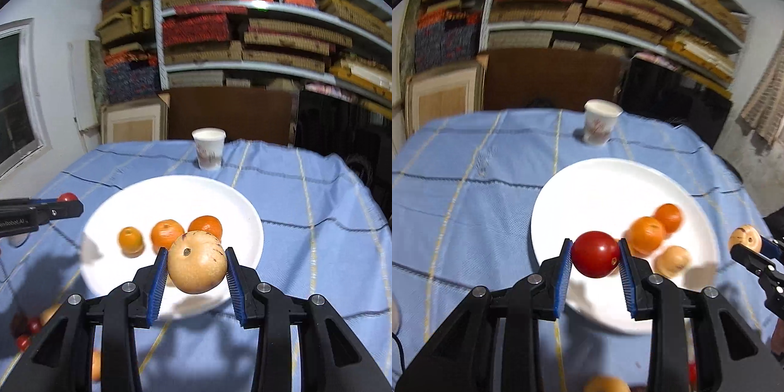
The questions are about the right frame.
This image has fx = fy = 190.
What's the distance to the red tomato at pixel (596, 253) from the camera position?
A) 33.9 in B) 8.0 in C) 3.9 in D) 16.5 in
C

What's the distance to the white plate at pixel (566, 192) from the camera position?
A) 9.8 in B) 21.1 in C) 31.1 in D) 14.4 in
A

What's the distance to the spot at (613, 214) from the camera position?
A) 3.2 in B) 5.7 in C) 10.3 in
C

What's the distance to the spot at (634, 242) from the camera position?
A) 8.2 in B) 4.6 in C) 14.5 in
A

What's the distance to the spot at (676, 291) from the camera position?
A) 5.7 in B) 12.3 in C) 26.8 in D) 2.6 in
D

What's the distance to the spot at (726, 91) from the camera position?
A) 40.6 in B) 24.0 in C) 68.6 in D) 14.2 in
A

